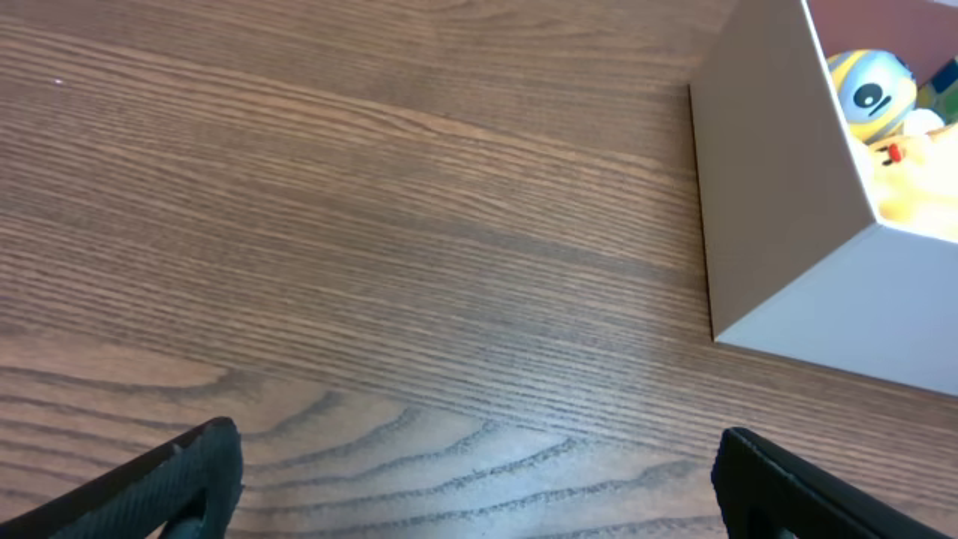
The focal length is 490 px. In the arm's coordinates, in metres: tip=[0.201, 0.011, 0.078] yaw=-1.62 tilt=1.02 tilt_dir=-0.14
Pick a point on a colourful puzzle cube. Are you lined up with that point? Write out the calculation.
Colourful puzzle cube: at (936, 102)
Spot straight below the gripper: (437, 499)
Error right in the picture ~ 0.277 m
Error up in the picture ~ 0.214 m
Picture right, in the arm's axes = (cos(yaw), sin(yaw)) = (cos(-1.62), sin(-1.62)) = (-0.049, -0.999)
Picture up, in the arm's axes = (-sin(yaw), cos(yaw)) = (0.999, -0.049)
Move = error right * picture right + error up * picture up = 0.277 * (-0.049, -0.999) + 0.214 * (0.999, -0.049) = (0.200, -0.287) m
Target = tip + move = (0.201, 0.011) + (0.200, -0.287) = (0.401, -0.276) m
Length of the move = sqrt(0.200**2 + (-0.287)**2) = 0.350 m
Lined up (within 0.02 m)? 0.350 >= 0.02, so no
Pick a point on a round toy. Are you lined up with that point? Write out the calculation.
Round toy: at (873, 80)
Spot straight below the gripper: (437, 499)
Error right in the picture ~ 0.216 m
Error up in the picture ~ 0.202 m
Picture right, in the arm's axes = (cos(yaw), sin(yaw)) = (cos(-1.62), sin(-1.62)) = (-0.049, -0.999)
Picture up, in the arm's axes = (-sin(yaw), cos(yaw)) = (0.999, -0.049)
Move = error right * picture right + error up * picture up = 0.216 * (-0.049, -0.999) + 0.202 * (0.999, -0.049) = (0.191, -0.226) m
Target = tip + move = (0.201, 0.011) + (0.191, -0.226) = (0.392, -0.215) m
Length of the move = sqrt(0.191**2 + (-0.226)**2) = 0.296 m
Lined up (within 0.02 m)? 0.296 >= 0.02, so no
